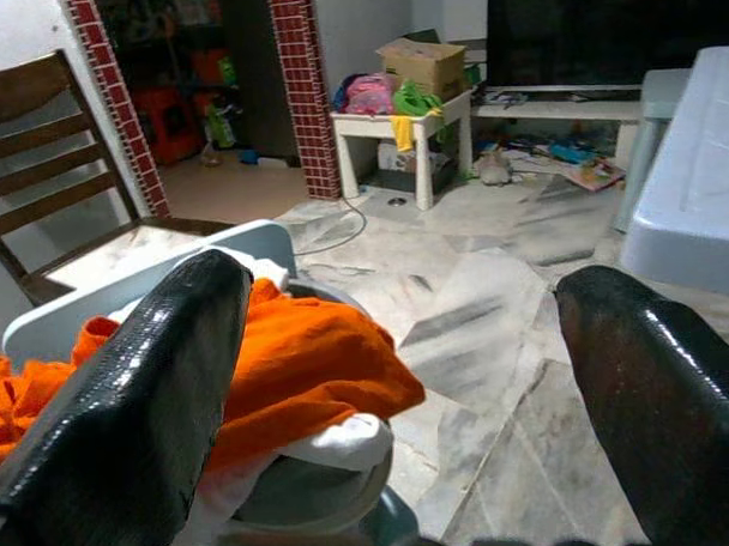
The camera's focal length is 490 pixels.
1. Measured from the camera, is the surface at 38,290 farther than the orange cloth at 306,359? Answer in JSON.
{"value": true}
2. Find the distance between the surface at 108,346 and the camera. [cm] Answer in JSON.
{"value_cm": 6.4}
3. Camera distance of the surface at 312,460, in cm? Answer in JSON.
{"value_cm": 38.3}
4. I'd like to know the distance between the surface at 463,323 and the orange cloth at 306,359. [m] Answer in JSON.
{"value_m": 1.070}
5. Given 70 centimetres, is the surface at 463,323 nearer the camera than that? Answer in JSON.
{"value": false}
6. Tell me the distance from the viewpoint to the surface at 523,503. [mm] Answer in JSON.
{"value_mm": 943}
